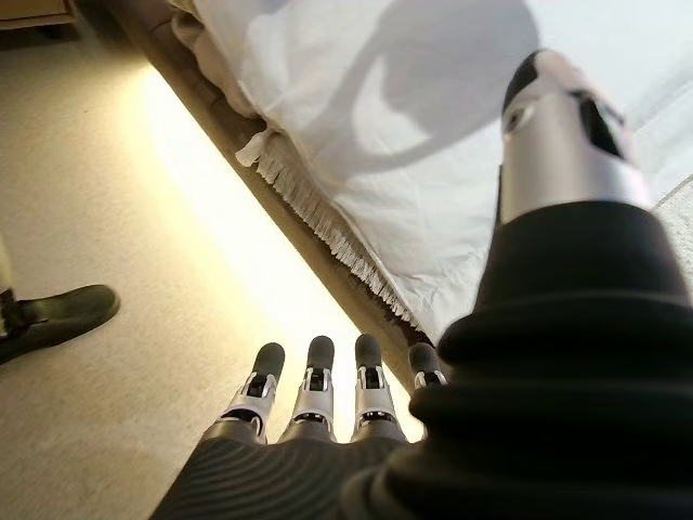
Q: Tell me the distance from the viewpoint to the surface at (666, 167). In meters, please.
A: 0.251
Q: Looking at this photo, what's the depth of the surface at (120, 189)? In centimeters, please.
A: 54.6
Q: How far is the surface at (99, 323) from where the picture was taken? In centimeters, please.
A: 43.3
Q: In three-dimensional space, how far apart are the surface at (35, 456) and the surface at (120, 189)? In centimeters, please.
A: 38.7
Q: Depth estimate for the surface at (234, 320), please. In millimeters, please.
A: 481
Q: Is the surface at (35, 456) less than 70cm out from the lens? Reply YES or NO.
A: YES
